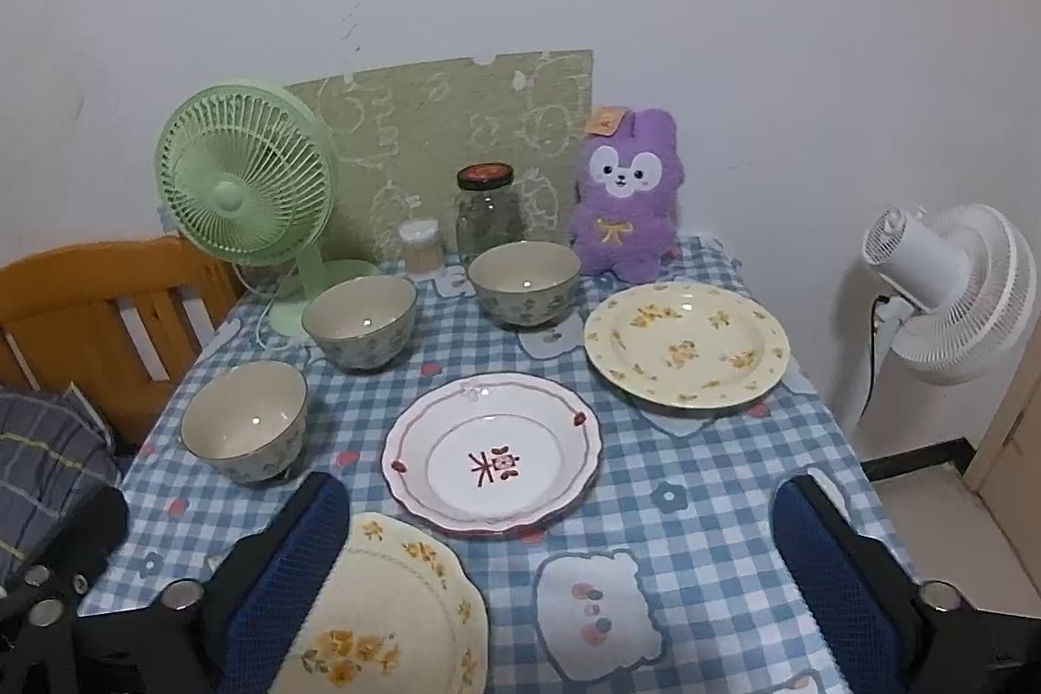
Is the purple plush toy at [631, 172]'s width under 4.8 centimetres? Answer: no
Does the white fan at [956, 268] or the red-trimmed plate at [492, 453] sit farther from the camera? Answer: The white fan, I'd say.
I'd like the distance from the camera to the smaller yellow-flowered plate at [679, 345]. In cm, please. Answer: It's about 56.3 centimetres away.
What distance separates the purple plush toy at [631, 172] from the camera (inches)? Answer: Around 25.2 inches.
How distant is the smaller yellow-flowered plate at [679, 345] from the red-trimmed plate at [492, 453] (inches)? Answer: I'd say 9.1 inches.
